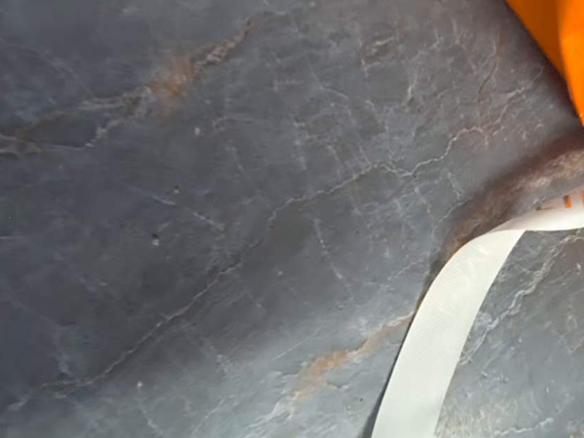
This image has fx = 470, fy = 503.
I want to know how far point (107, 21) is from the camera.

Around 0.158 m.

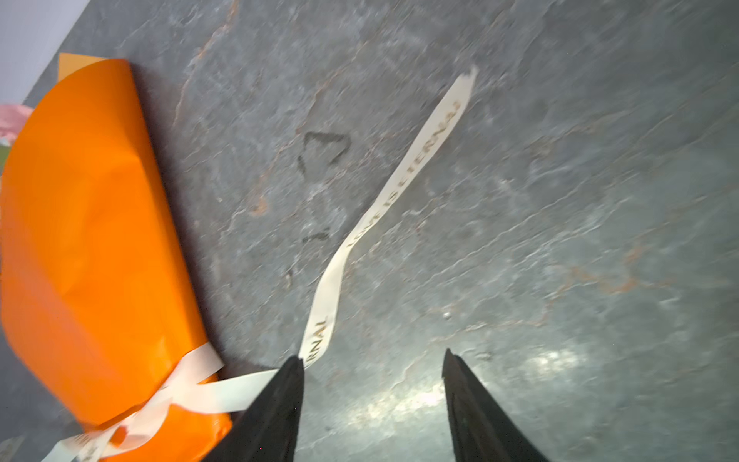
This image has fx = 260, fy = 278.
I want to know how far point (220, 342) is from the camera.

Around 0.254 m.

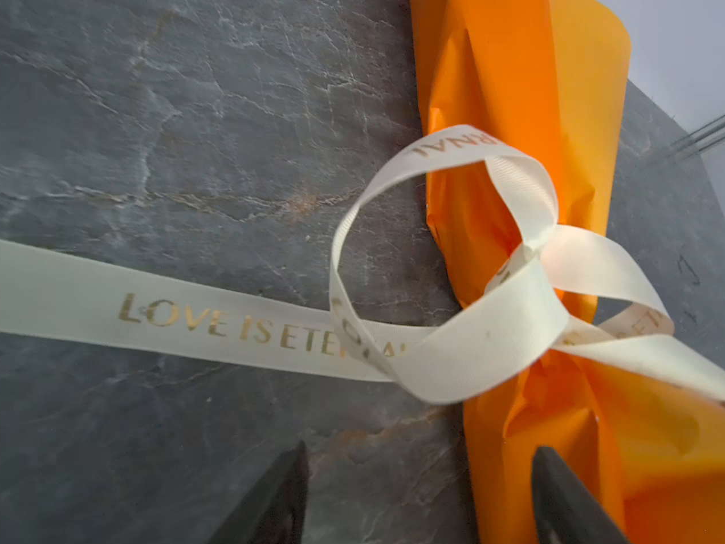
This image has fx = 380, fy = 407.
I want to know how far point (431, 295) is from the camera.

Around 0.206 m.

